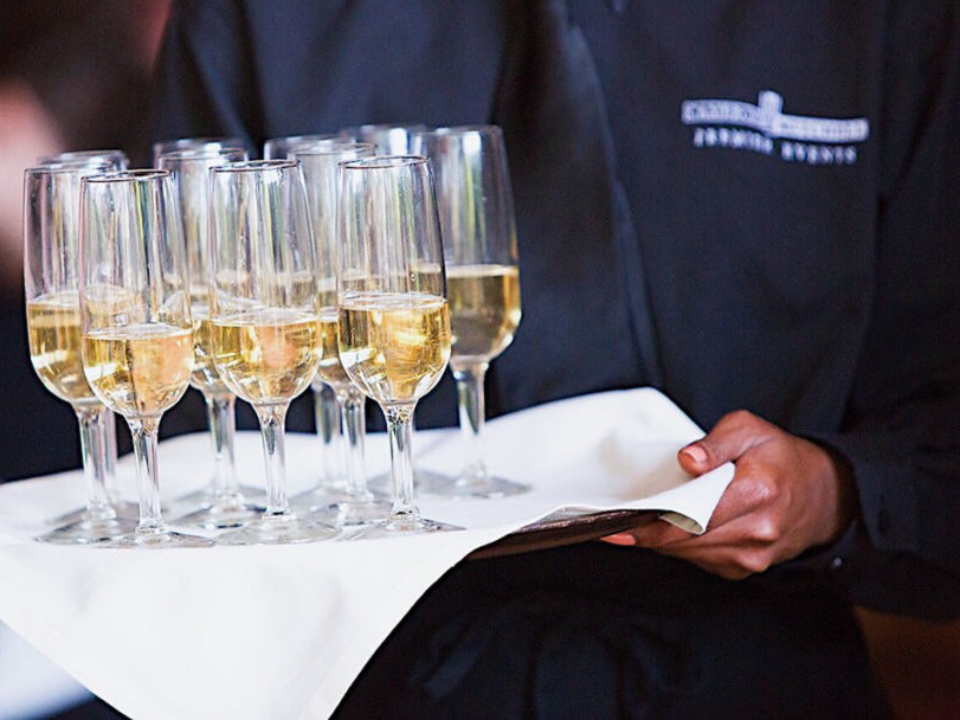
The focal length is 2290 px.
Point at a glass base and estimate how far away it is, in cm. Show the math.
Pixel: (279, 531)
Edges: (216, 538), (339, 528)
Apparent size = sqrt((339 - 216)^2 + (538 - 528)^2) = 123 px
Actual size ≈ 5.8 cm
Depth = focal length * actual size / apparent size = 2290 * 5.8 / 123 = 108.0 cm
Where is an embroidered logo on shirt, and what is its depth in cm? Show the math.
Pixel: (772, 129)
Edges: (683, 115), (864, 140)
Apparent size = sqrt((864 - 683)^2 + (140 - 115)^2) = 183 px
Actual size ≈ 11.7 cm
Depth = focal length * actual size / apparent size = 2290 * 11.7 / 183 = 146.4 cm
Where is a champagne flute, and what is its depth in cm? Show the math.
Pixel: (392, 308)
Edges: (385, 159), (403, 533)
Apparent size = sqrt((403 - 385)^2 + (533 - 159)^2) = 374 px
Actual size ≈ 17.1 cm
Depth = focal length * actual size / apparent size = 2290 * 17.1 / 374 = 104.7 cm
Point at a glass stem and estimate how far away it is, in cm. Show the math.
Pixel: (95, 461)
Edges: (91, 407), (100, 520)
Apparent size = sqrt((100 - 91)^2 + (520 - 407)^2) = 113 px
Actual size ≈ 5.7 cm
Depth = focal length * actual size / apparent size = 2290 * 5.7 / 113 = 115.5 cm
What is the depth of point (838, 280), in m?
1.463
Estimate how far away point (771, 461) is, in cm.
121.0
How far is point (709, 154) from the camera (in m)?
1.460
